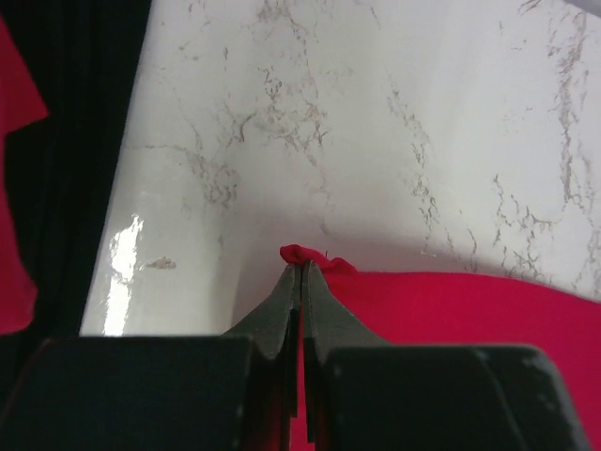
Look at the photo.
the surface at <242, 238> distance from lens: 17.1 cm
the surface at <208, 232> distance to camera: 16.7 cm
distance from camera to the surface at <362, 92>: 17.4 cm
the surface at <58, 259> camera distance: 14.2 cm
